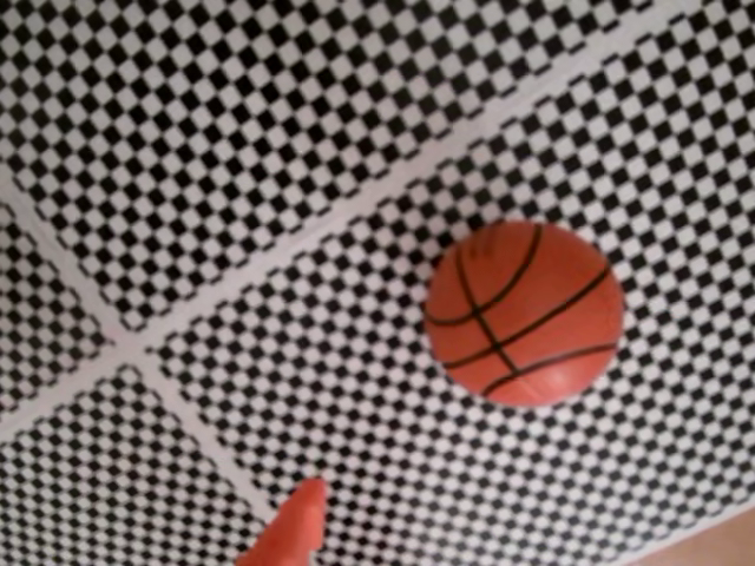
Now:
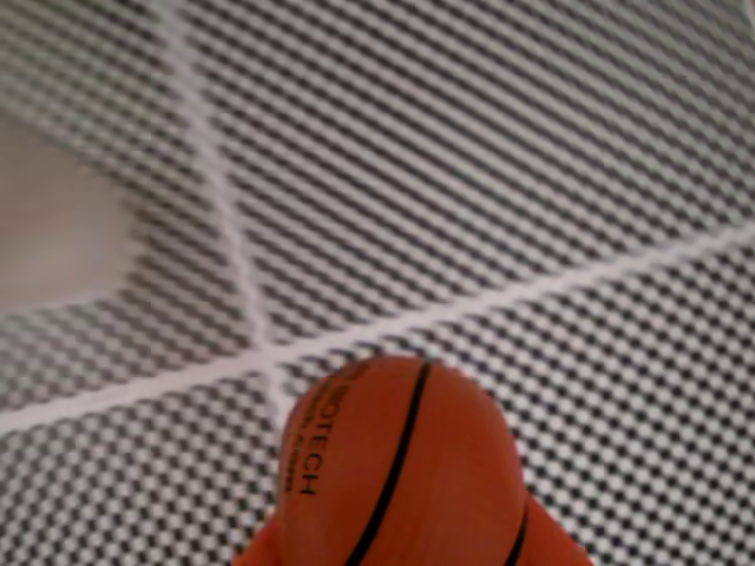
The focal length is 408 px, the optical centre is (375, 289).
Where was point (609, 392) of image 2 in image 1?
hidden
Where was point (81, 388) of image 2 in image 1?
[3, 412]
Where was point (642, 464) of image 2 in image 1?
hidden
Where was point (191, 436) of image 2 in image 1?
[116, 427]
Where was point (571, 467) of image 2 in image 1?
hidden
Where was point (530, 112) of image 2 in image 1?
out of view
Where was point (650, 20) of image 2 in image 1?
out of view
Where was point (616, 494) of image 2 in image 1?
hidden
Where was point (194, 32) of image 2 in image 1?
out of view
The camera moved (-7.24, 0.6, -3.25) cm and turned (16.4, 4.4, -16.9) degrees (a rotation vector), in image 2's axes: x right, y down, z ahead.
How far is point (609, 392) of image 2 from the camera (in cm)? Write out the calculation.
Same point in image 1: hidden, so can't triangulate
Depth ≈ 19.5 cm
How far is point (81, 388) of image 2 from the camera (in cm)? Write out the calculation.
Same point in image 1: (3, 412)
Lens distortion: small
Without the rotation = (3, 412) rotated by (-16.4, -4.4, 16.9) degrees = (-145, 421)
Disparity in x = -145 − 81 = -226 px
Pixels from centre = -145 − 375 = -520 px
Depth = (focal length × move right − pixels from centre × move ahead) / disparity = (408 × (-7.24) − (-520) × (-3.25)) / (-226) = (-2953.92 − 1690) / (-226) = -4643.92 / (-226) = 20.5 cm
